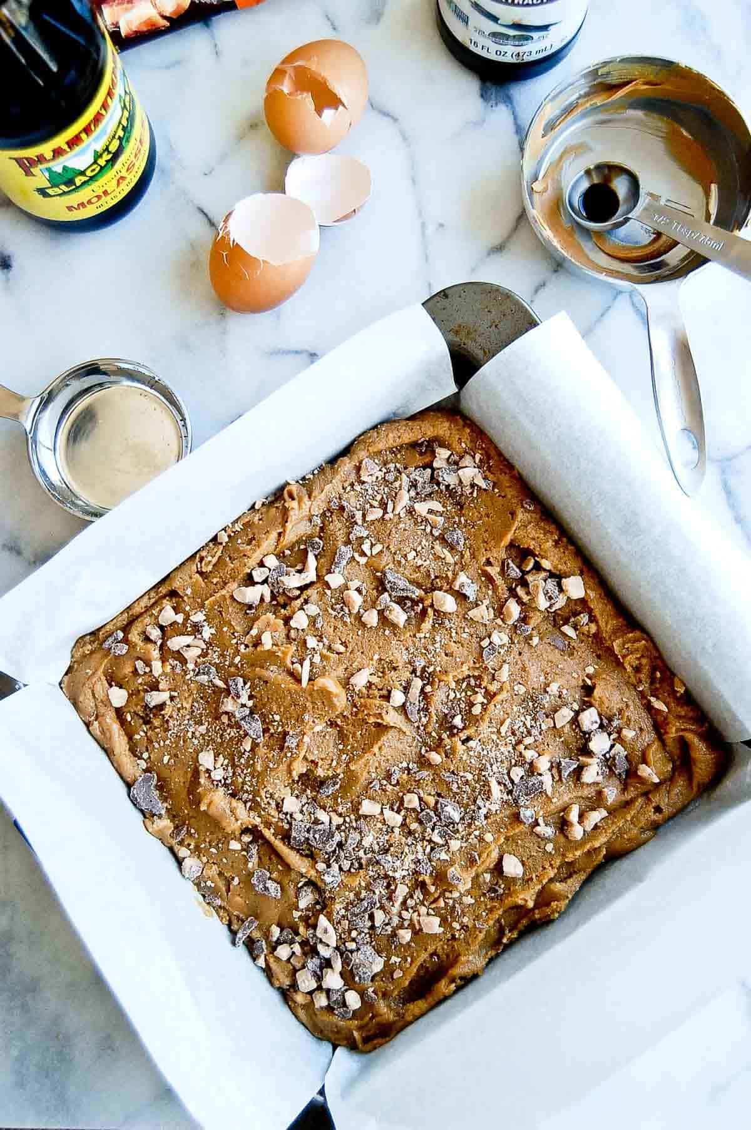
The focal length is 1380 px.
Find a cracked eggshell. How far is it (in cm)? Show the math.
Position in the image: (263, 252)
Endpoints: (228, 306), (295, 199)
Size in the image = √((295 - 228)² + (306 - 199)²) = 126 px
True size ≈ 5.2 cm
Distance = focal length × true size / size in the image = 1380 × 5.2 / 126 = 57.0 cm
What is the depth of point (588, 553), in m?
0.551
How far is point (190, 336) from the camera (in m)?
0.598
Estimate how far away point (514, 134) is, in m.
0.609
